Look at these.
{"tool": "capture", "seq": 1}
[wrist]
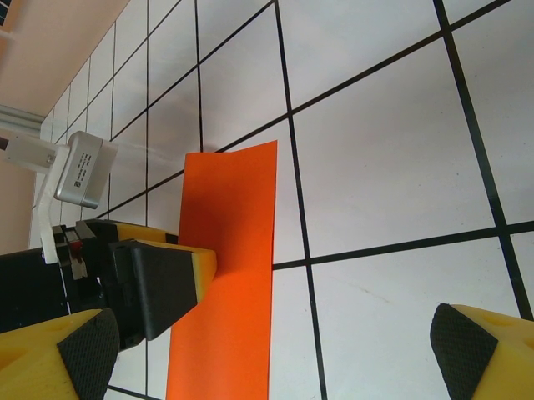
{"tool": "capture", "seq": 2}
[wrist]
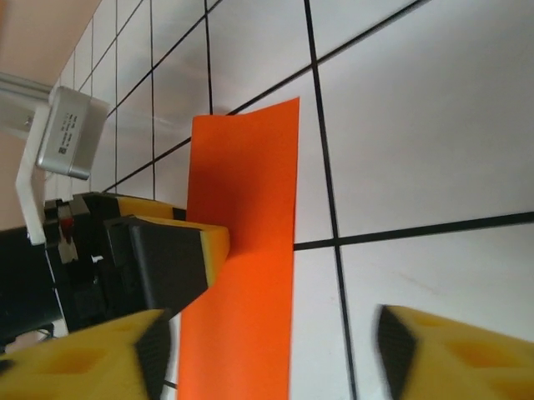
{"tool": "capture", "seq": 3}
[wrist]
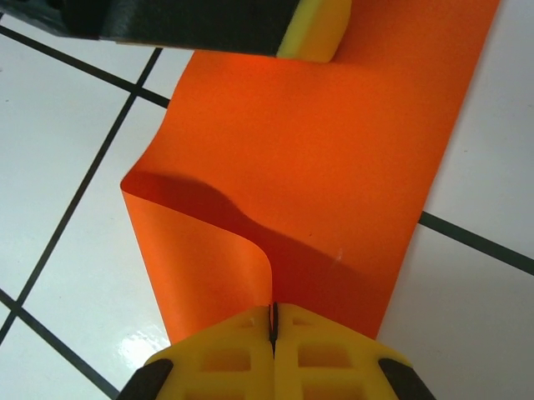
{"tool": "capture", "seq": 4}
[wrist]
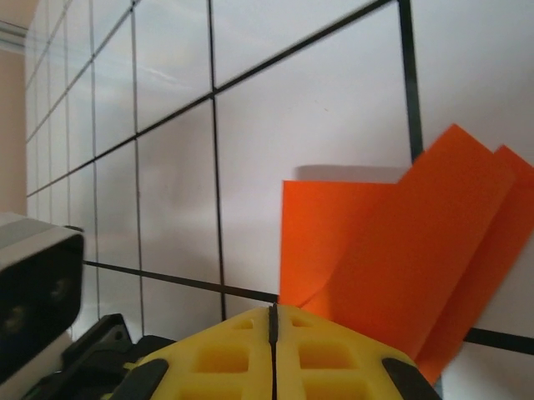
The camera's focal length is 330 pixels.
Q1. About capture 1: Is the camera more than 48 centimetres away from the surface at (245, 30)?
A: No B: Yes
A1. A: No

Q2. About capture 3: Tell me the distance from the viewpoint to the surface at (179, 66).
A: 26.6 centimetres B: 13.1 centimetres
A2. B: 13.1 centimetres

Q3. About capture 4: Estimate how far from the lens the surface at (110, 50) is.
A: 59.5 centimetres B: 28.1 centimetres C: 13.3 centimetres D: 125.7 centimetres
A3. B: 28.1 centimetres

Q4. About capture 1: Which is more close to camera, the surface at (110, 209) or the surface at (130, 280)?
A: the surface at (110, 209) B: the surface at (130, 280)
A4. B: the surface at (130, 280)

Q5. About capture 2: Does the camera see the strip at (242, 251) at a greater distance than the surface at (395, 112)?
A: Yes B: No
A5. A: Yes

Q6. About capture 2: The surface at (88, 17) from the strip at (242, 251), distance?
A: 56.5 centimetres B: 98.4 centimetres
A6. A: 56.5 centimetres

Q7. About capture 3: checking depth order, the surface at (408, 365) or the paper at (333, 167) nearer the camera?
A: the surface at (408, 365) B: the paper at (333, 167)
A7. A: the surface at (408, 365)

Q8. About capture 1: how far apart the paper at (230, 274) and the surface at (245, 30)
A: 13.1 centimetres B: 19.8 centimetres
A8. B: 19.8 centimetres

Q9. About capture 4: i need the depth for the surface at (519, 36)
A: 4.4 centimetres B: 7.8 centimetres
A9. B: 7.8 centimetres

